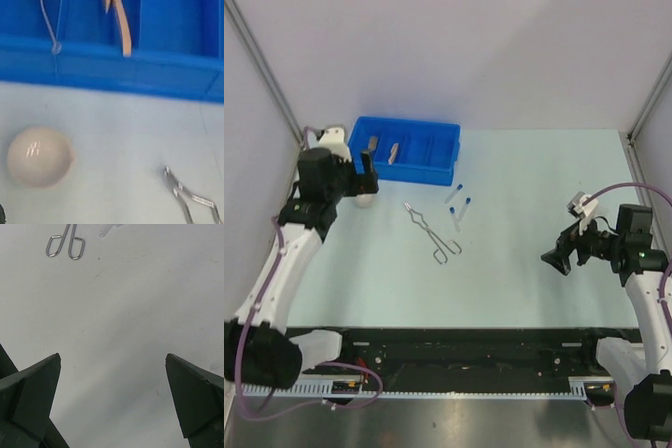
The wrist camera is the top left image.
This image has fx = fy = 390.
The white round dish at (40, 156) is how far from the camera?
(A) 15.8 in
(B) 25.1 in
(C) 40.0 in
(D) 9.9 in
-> A
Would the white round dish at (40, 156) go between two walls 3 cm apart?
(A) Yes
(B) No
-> B
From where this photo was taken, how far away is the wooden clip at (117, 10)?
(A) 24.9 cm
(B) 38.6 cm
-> B
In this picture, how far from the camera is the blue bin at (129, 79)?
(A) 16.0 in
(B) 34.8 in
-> A
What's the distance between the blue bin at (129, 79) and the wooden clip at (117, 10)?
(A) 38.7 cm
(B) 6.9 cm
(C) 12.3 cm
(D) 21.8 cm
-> B
